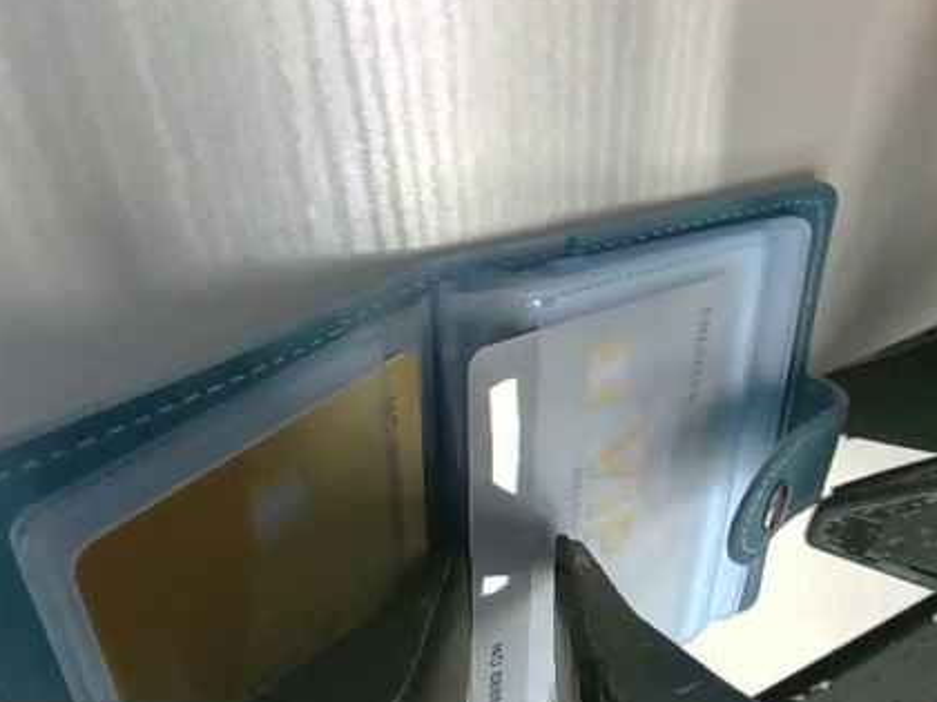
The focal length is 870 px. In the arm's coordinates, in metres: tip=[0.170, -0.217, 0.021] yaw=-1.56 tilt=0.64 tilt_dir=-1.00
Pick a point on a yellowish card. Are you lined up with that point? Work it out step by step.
Yellowish card: pixel (273, 551)
Going straight down, the gripper lands at: (510, 563)
Error right in the image ≈ -0.041 m
Error up in the image ≈ 0.023 m
Image right, in the arm's axes = (cos(yaw), sin(yaw)) = (cos(-1.56), sin(-1.56)) = (0.011, -1.000)
Image up, in the arm's axes = (-sin(yaw), cos(yaw)) = (1.000, 0.011)
Move = error right · image right + error up · image up = -0.041 · (0.011, -1.000) + 0.023 · (1.000, 0.011) = (0.023, 0.041) m
Target = tip + move = (0.170, -0.217) + (0.023, 0.041) = (0.193, -0.176) m
Distance to move = √(0.023² + 0.041²) = 0.047 m
Lined up (within 0.02 m)? 0.047 ≥ 0.02, so no
